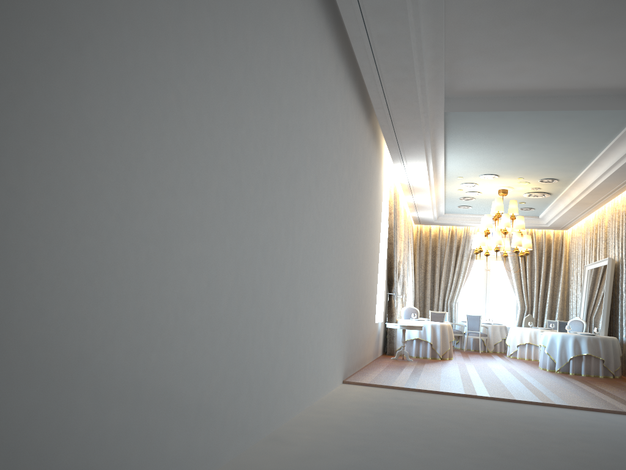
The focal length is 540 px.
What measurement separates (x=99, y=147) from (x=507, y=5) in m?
5.43

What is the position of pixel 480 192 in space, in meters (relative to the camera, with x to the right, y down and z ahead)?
(4.46, -1.13, 14.42)

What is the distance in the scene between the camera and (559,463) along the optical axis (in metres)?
4.32

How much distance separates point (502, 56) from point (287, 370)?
5.15 meters

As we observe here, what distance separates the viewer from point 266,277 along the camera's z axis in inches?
170

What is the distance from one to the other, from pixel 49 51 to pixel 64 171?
16.7 inches

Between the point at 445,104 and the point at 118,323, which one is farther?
the point at 445,104

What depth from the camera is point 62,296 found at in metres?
2.03

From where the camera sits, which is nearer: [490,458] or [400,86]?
[490,458]

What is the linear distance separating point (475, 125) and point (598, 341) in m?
5.54

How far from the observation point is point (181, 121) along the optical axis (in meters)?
2.86

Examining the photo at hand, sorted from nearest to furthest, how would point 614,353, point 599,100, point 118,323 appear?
point 118,323 → point 599,100 → point 614,353

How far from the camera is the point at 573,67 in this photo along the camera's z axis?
7.46 meters

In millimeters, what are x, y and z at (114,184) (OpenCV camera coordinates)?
(-849, -215, 2313)

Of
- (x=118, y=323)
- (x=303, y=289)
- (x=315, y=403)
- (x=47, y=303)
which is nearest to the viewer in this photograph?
(x=47, y=303)

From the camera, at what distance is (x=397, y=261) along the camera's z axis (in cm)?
1330

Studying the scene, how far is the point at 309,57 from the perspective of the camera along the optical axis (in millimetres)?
5306

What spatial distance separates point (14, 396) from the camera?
1.82 m

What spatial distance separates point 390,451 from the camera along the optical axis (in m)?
4.31

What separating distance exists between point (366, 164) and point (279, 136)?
4.82 m

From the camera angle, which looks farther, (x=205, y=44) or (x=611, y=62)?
(x=611, y=62)

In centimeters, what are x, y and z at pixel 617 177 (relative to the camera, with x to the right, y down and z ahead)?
(617, -117, 1098)

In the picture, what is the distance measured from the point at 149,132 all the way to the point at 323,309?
4.14 m
